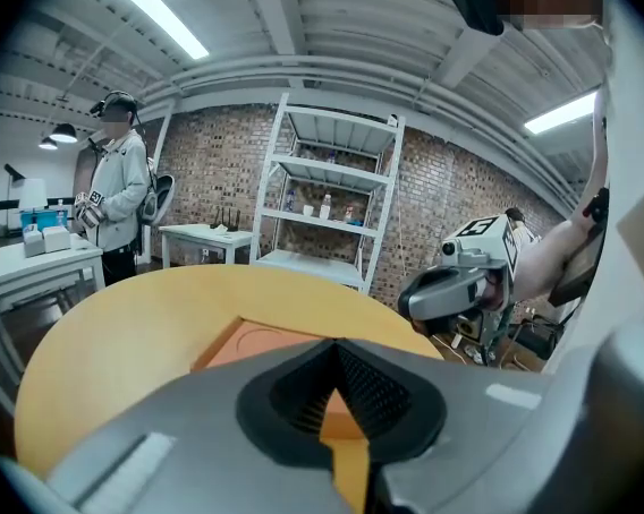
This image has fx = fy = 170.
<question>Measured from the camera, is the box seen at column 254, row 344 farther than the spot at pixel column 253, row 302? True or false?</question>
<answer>false</answer>
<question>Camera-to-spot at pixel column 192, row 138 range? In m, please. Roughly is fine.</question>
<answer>Looking through the camera, the spot at pixel column 192, row 138 is about 1.6 metres away.</answer>
